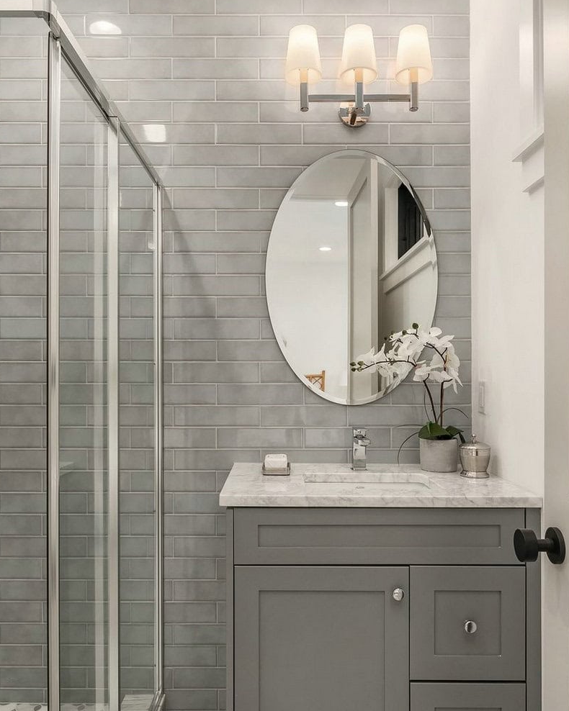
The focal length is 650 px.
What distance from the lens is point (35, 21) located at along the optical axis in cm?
119

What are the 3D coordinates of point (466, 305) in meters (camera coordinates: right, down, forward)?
(0.67, -0.18, 2.40)

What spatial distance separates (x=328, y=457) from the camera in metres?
2.37

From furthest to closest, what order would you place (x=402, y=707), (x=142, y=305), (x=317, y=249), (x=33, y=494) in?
(x=317, y=249), (x=142, y=305), (x=402, y=707), (x=33, y=494)

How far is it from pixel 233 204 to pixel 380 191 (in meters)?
0.55

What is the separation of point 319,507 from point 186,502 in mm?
759

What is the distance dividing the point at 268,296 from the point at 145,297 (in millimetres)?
494

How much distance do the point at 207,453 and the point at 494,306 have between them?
3.70 ft

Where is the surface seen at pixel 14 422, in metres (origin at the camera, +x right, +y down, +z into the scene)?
(-0.52, 0.13, 1.25)

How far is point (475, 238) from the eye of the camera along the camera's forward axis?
2353mm

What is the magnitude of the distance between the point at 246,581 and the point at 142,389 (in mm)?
686

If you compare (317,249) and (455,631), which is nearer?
(455,631)

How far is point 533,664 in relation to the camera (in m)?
1.72

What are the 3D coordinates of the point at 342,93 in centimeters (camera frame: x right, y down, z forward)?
(21, -96, 241)

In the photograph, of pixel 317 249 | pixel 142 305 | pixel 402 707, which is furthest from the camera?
pixel 317 249

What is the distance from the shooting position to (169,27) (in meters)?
2.44

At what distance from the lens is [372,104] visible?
2430mm

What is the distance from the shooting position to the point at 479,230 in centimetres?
231

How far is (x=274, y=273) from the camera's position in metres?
2.39

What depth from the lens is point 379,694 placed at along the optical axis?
1.73 metres

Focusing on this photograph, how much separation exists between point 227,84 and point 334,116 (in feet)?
1.35

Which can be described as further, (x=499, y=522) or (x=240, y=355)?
(x=240, y=355)

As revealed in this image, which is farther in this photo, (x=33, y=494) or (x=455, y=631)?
(x=455, y=631)
